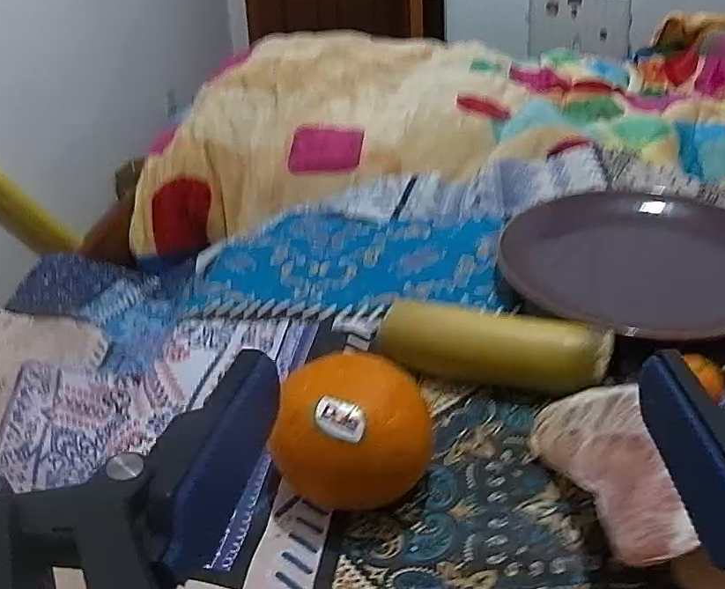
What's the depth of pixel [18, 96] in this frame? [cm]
I'd say 114.7 centimeters.
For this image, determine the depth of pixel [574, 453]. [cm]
Roughly 19.6 centimeters from the viewpoint.
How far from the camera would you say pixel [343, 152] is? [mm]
Roughly 640 millimeters from the viewpoint.
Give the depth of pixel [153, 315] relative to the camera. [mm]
576 millimeters.
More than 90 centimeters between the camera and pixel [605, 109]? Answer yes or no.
No.
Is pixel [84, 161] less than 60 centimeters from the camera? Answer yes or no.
No.
